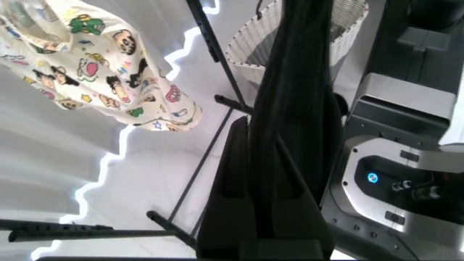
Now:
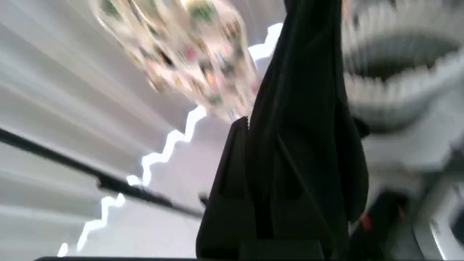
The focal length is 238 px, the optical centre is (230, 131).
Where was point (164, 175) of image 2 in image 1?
[102, 201]
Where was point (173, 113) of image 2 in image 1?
[101, 135]
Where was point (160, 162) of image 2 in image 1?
[95, 188]
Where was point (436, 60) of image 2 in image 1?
[329, 43]
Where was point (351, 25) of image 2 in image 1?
[255, 20]
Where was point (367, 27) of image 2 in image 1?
[270, 20]
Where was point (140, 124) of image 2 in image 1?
[61, 154]
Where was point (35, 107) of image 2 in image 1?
out of view
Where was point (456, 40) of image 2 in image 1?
[339, 25]
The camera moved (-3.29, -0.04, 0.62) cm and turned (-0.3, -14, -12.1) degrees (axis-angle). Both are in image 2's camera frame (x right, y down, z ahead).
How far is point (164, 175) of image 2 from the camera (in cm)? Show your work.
Same point in image 1: (102, 201)
Lens distortion: small
With the camera's turn undone = (102, 201) rotated by (0.3, 14, 12.1) degrees = (159, 173)
Shift in x = 159 - 164 = -5 px, too small to triangulate
Depth ≈ 143.6 cm
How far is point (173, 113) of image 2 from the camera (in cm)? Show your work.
Same point in image 1: (101, 135)
Lens distortion: small
With the camera's turn undone = (101, 135) rotated by (0.3, 14, 12.1) degrees = (170, 115)
Shift in x = 170 - 173 = -3 px, too small to triangulate
Depth ≈ 146.1 cm
